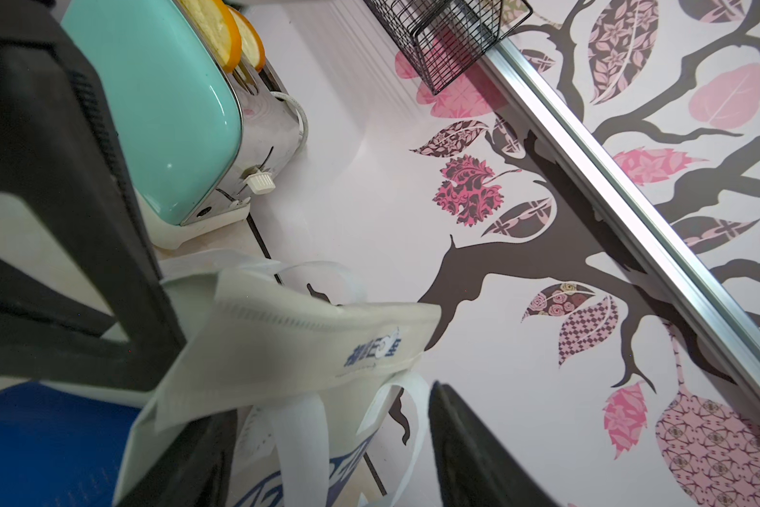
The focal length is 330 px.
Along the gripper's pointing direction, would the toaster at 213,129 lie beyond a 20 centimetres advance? yes
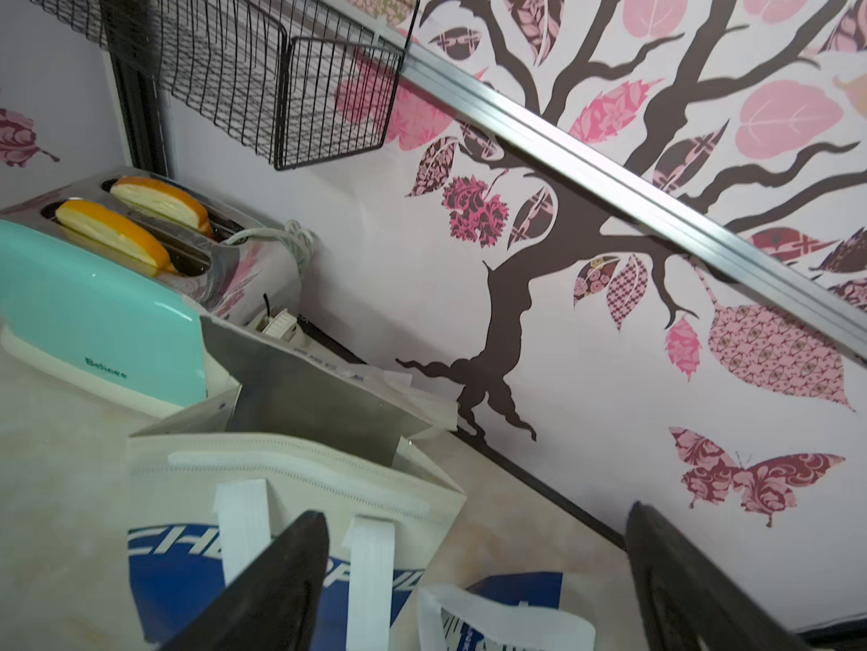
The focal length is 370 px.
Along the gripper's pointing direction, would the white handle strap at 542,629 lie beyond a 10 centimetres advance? no
